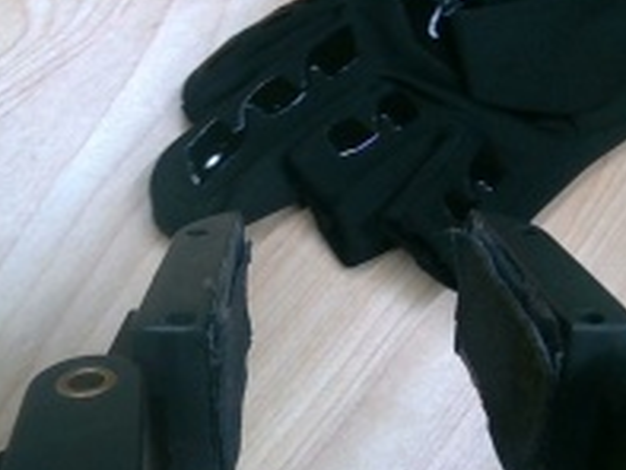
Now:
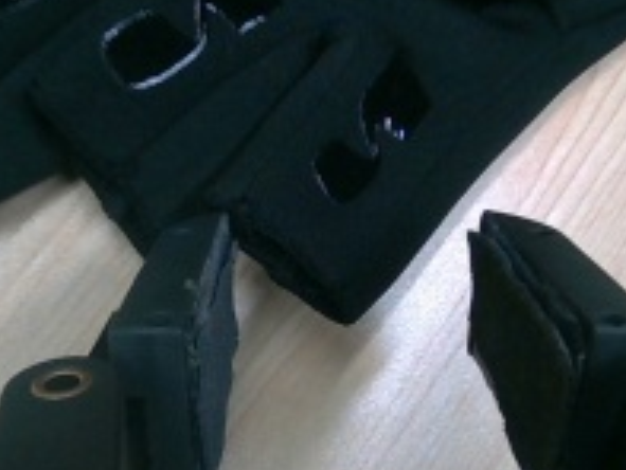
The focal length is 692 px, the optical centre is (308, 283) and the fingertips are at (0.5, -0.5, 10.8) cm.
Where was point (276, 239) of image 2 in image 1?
[422, 242]
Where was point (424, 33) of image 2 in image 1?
[500, 133]
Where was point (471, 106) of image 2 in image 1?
[530, 174]
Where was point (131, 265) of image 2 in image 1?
[329, 261]
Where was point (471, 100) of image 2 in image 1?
[530, 171]
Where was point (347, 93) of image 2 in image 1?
[458, 164]
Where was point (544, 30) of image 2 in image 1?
[571, 134]
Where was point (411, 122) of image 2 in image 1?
[495, 182]
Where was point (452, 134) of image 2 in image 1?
[519, 191]
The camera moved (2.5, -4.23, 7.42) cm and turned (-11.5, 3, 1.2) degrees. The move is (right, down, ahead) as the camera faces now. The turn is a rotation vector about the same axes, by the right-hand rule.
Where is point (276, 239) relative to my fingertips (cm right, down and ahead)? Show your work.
Same point in image 1: (422, 242)
Lens distortion: small
Without the rotation = (422, 242) rotated by (11.5, -3, -1.2) degrees = (386, 98)
Parallax in y = 98 − 239 = -141 px
Pixels from centre = 98 − 283 = -185 px
Depth = (focal length × move down − pixels from centre × move ahead) / parallax = (692 × (-4.23) − (-185) × 7.42) / (-141) = (-2927.16 − (-1372.7)) / (-141) = -1554.46 / (-141) = 11.0 cm
Right of the camera = (x − centre x) × depth / focal length = (276 − 308) × 11.0 / 692 = -0.5 cm
Down from the camera = (y − centre y) × depth / focal length = (239 − 283) × 11.0 / 692 = -0.7 cm
From the fingertips = (right, down, depth) − fingertips = (-0.5, -0.7, 11.0) − (0.5, -0.5, 10.8) = (-1.0, -0.2, 0.2) cm
If I closed now, would that point be between the fingertips? yes
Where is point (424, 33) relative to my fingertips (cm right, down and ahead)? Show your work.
Same point in image 1: (500, 133)
Lens distortion: small
Without the rotation = (500, 133) rotated by (11.5, -3, -1.2) degrees = (468, -22)
Parallax in y = -22 − 33 = -55 px
Pixels from centre = -22 − 283 = -305 px
Depth = (focal length × move down − pixels from centre × move ahead) / parallax = (692 × (-4.23) − (-305) × 7.42) / (-55) = (-2927.16 − (-2263.1)) / (-55) = -664.06 / (-55) = 12.1 cm
Right of the camera = (x − centre x) × depth / focal length = (424 − 308) × 12.1 / 692 = 2.0 cm
Down from the camera = (y − centre y) × depth / focal length = (33 − 283) × 12.1 / 692 = -4.4 cm
From the fingertips = (right, down, depth) − fingertips = (2.0, -4.4, 12.1) − (0.5, -0.5, 10.8) = (1.5, -3.9, 1.3) cm
If I closed now, would that point be between the fingertips? no
